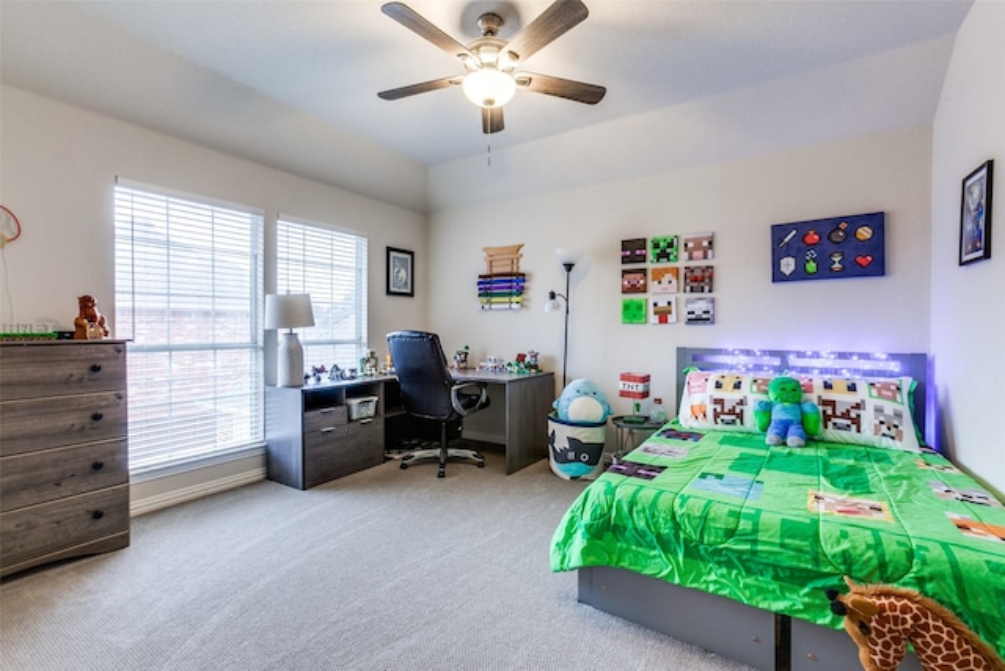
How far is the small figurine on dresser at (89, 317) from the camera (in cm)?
252.7
